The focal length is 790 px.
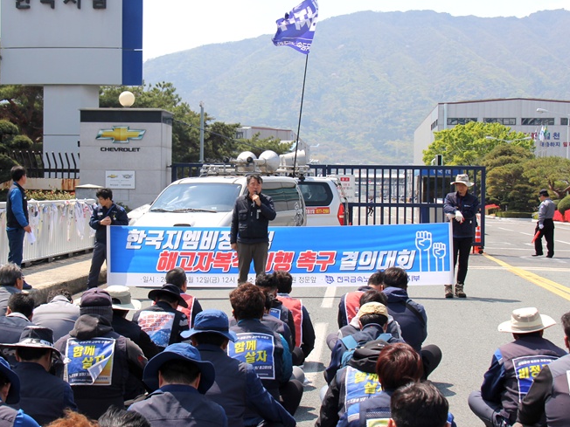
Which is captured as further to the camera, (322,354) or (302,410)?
(322,354)

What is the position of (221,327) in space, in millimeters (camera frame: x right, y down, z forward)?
(-403, 726, 5026)

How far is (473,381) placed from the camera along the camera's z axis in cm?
814

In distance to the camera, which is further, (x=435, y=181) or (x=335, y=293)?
(x=435, y=181)

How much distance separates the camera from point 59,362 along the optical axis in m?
5.21

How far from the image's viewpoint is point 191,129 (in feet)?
190

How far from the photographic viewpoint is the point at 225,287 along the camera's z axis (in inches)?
540

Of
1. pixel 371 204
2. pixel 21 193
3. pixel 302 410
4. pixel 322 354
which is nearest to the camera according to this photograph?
pixel 302 410

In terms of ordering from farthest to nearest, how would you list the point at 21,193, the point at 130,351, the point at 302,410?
1. the point at 21,193
2. the point at 302,410
3. the point at 130,351

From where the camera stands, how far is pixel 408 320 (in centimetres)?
732

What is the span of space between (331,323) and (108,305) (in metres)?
5.69

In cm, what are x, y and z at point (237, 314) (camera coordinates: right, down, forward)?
(-36, 77, 602)

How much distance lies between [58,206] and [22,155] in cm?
1221

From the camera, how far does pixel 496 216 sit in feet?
245

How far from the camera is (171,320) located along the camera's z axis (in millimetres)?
6712

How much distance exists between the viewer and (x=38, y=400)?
469 centimetres

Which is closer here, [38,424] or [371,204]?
[38,424]

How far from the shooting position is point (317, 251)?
44.5ft

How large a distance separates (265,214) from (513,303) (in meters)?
4.29

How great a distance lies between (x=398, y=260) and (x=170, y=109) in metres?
48.0

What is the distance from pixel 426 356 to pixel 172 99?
56048 millimetres

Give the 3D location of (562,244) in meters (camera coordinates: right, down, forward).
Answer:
(10.34, 1.13, 30.29)

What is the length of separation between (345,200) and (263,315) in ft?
52.8
